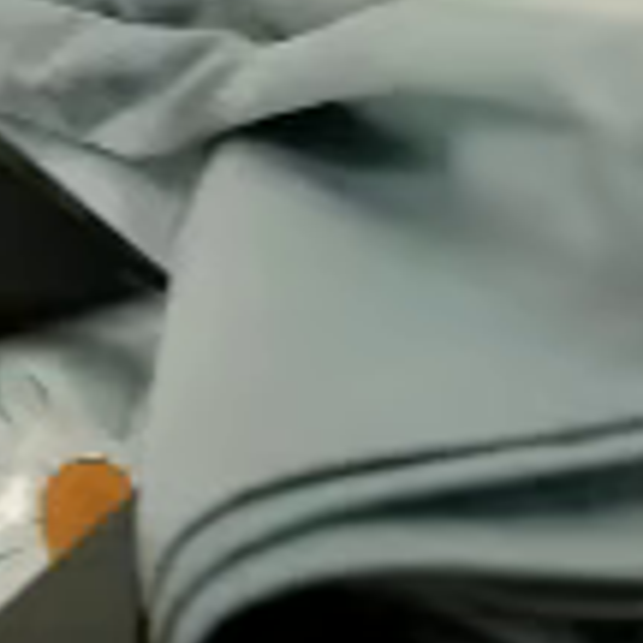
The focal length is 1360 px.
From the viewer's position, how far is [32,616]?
0.147m

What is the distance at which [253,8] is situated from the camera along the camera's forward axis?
415 mm

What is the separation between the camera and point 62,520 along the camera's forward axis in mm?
439

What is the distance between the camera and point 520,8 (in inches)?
15.60

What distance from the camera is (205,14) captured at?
1.376 ft
